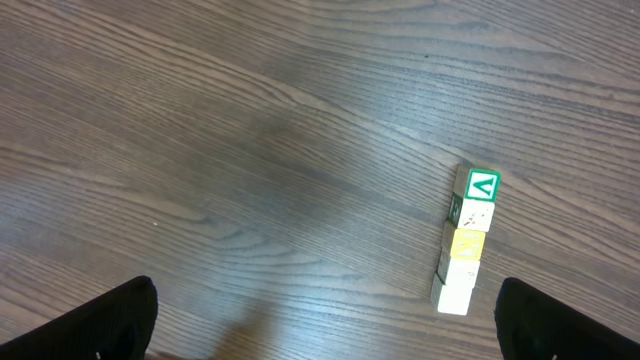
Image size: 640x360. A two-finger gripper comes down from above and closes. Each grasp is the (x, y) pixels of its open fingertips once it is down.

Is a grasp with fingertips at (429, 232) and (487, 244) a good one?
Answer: Yes

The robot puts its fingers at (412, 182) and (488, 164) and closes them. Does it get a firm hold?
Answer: No

